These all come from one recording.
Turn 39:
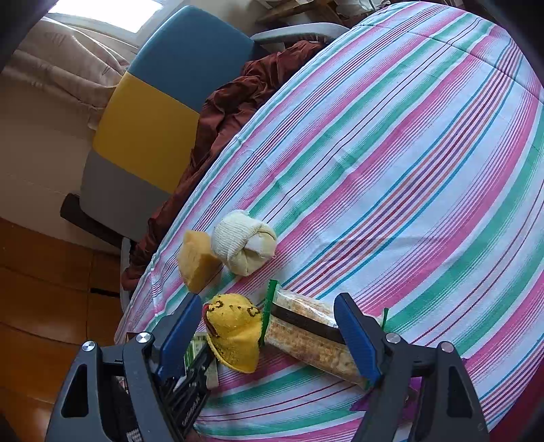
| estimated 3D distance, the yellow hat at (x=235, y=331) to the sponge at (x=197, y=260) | 11cm |
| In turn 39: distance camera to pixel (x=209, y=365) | 20cm |
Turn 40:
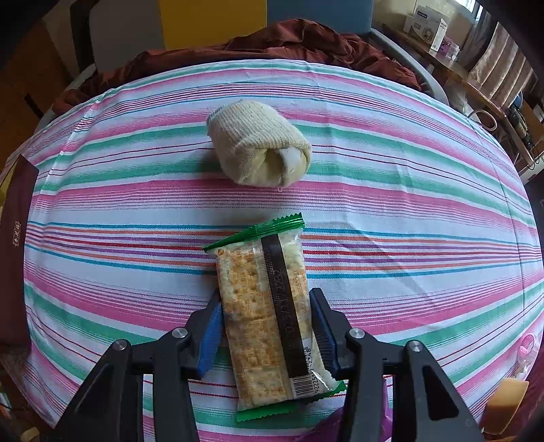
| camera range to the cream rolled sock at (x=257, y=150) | 11cm |
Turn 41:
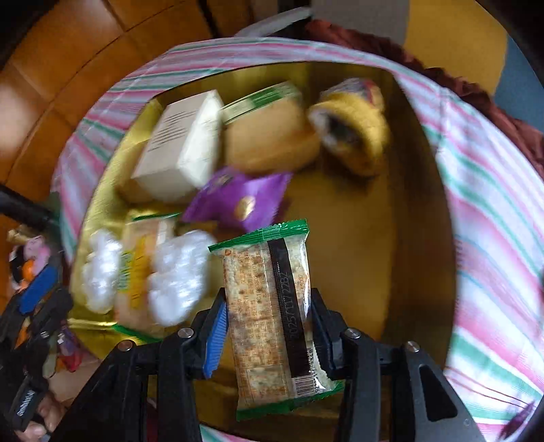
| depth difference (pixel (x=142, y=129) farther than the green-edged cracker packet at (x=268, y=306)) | 8cm |
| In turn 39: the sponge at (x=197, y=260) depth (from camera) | 25cm |
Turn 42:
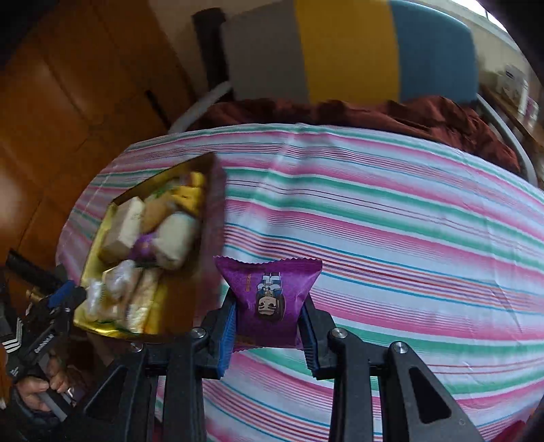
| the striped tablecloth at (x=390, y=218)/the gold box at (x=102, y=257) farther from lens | the gold box |
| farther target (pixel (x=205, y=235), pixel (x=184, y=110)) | pixel (x=184, y=110) |
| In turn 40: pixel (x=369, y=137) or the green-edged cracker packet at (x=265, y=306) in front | the green-edged cracker packet at (x=265, y=306) |
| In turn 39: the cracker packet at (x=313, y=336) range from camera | 14cm |
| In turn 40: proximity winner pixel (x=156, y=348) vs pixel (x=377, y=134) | pixel (x=156, y=348) |
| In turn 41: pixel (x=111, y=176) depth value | 16cm |
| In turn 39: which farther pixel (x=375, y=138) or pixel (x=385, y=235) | pixel (x=375, y=138) |
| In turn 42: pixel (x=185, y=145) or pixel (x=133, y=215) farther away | pixel (x=185, y=145) |
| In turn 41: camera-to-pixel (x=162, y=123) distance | 14cm |
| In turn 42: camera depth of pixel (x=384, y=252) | 21cm |
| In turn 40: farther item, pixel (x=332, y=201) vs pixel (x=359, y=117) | pixel (x=359, y=117) |
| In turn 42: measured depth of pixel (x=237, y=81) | 78cm |
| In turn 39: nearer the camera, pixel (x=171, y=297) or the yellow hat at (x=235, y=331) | the yellow hat at (x=235, y=331) |
